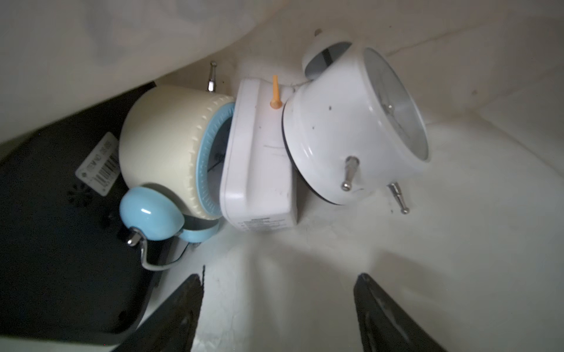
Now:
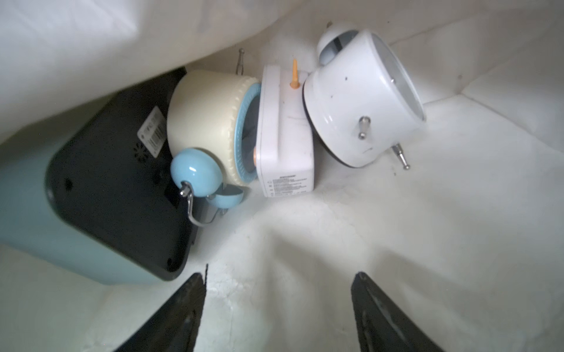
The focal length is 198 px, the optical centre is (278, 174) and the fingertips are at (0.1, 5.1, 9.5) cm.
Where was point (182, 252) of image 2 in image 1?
[140, 299]
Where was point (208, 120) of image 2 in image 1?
[163, 153]
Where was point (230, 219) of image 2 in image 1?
[202, 254]
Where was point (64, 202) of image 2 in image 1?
out of view
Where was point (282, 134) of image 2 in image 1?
[254, 168]
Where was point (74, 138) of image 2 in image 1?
out of view
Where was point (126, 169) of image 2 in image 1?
[59, 219]
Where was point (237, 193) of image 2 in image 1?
[209, 226]
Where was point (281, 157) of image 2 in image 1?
[252, 198]
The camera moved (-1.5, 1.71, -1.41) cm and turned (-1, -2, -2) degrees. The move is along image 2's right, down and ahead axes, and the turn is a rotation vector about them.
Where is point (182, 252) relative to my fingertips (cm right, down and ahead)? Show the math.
In image 1: (140, 299)
Lens distortion: small
Corrected for the turn = (140, 299) rotated by (1, 2, 2) degrees = (147, 287)
Disparity in x = 147 − 182 = -35 px
Pixels from centre = 147 − 278 = -131 px
Depth = (focal length × move right − pixels from centre × move ahead) / disparity = (198 × (-1.5) − (-131) × (-1.41)) / (-35) = (-297 − 184.71) / (-35) = -481.71 / (-35) = 13.8 cm
Right of the camera ≈ -6.7 cm
Down from the camera ≈ 5.1 cm
Offset = (right, down, depth) − fingertips = (-6.7, 5.1, 13.8) − (0.1, 5.1, 9.5) = (-6.8, 0.0, 4.3) cm
Would closing now pinch that exact spot? no
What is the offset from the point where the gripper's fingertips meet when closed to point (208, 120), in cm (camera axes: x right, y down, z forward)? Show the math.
In image 1: (163, 153)
Lens distortion: small
Corrected for the turn = (163, 153) rotated by (1, 2, 2) degrees = (173, 146)
Disparity in x = 173 − 208 = -35 px
Pixels from centre = 173 − 278 = -105 px
Depth = (focal length × move right − pixels from centre × move ahead) / disparity = (198 × (-1.5) − (-105) × (-1.41)) / (-35) = (-297 − 148.05) / (-35) = -445.05 / (-35) = 12.7 cm
Right of the camera ≈ -4.5 cm
Down from the camera ≈ -3.2 cm
Offset = (right, down, depth) − fingertips = (-4.5, -3.2, 12.7) − (0.1, 5.1, 9.5) = (-4.6, -8.3, 3.2) cm
Would closing now pinch that exact spot? no
